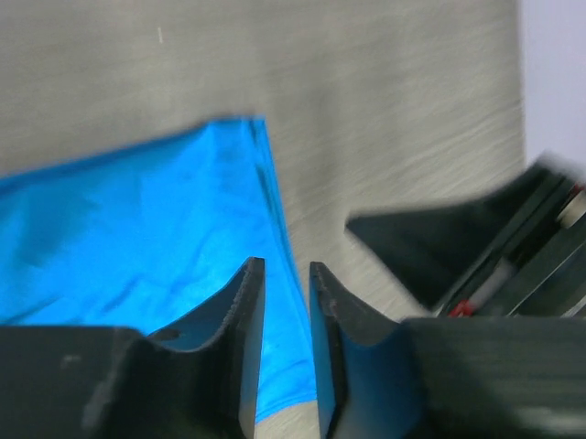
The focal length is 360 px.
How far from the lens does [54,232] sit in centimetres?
20.2

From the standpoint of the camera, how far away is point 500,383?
0.03m

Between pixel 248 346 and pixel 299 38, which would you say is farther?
pixel 299 38

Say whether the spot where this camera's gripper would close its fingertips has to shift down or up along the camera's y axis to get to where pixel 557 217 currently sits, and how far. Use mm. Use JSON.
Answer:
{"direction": "up", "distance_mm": 20}

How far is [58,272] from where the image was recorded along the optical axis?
0.21 m

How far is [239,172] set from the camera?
0.26 m

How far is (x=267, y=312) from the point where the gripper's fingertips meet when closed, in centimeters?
15.4

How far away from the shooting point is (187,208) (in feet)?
0.79

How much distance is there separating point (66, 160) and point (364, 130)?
0.755ft

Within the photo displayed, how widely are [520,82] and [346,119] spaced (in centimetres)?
28.6

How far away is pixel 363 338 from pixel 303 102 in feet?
0.80

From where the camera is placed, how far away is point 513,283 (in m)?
0.17

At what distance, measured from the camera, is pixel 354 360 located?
0.163ft

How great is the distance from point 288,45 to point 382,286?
0.791ft

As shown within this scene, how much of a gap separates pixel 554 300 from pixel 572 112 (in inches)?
15.87

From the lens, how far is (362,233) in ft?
0.76

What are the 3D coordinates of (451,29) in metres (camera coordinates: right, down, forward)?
(0.159, -0.194, 0.359)

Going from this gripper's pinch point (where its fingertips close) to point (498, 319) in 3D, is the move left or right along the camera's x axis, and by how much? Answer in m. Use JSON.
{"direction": "right", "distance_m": 0.023}

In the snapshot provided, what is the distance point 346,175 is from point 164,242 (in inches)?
6.46

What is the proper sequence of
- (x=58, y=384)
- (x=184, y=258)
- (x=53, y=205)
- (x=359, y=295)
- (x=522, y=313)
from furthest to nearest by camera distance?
(x=359, y=295)
(x=184, y=258)
(x=53, y=205)
(x=522, y=313)
(x=58, y=384)

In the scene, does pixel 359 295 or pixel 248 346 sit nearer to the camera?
pixel 248 346

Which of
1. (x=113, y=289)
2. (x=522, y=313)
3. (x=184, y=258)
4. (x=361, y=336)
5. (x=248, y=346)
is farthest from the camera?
(x=184, y=258)

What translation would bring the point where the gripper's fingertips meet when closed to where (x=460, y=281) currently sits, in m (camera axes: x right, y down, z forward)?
(0.092, 0.014, 0.041)

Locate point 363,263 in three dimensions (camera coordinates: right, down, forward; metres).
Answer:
(0.067, 0.041, 0.347)

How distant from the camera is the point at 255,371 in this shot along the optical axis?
115 millimetres

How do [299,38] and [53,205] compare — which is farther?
[299,38]

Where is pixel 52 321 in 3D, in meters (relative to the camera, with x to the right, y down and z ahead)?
(-0.142, 0.059, 0.210)
